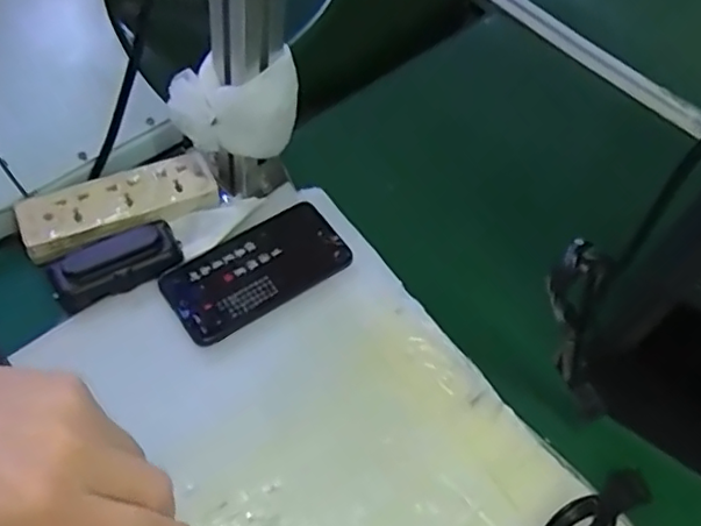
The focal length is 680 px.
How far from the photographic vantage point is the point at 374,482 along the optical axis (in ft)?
1.655

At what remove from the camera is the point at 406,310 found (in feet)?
1.897

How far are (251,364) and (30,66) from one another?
42.3 cm

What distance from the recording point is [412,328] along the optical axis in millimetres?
568

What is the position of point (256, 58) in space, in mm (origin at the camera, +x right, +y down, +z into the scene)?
(-69, -150, 500)

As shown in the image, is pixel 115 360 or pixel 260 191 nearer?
pixel 115 360

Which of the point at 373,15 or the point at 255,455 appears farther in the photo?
the point at 373,15

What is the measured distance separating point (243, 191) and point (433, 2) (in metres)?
0.402

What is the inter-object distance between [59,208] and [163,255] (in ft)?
0.334

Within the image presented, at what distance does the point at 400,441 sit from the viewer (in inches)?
20.53

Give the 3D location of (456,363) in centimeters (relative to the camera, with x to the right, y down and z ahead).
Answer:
(8.5, 8.2, 56.1)

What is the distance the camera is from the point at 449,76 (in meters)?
0.873

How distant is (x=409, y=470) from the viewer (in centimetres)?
51.2

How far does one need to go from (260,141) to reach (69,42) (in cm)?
31.9

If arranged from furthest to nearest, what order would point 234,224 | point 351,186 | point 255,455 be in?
point 351,186
point 234,224
point 255,455

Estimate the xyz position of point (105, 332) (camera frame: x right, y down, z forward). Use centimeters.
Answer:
(-19.6, 5.5, 53.6)

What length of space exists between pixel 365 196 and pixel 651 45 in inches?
23.39

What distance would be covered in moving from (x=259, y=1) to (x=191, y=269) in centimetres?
22.2

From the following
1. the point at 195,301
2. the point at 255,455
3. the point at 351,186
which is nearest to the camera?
the point at 255,455

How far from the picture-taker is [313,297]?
0.573 metres

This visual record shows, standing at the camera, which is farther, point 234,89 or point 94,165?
point 94,165

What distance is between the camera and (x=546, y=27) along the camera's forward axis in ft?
2.751

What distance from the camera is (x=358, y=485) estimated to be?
1.644 feet
